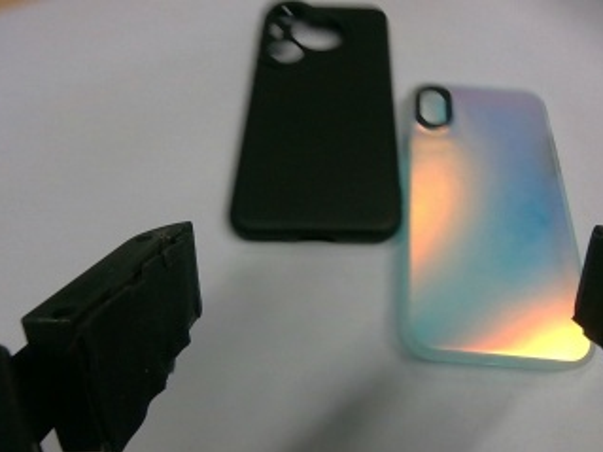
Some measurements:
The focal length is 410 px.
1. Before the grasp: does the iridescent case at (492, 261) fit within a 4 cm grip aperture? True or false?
False.
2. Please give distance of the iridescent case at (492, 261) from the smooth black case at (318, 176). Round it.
9 cm.
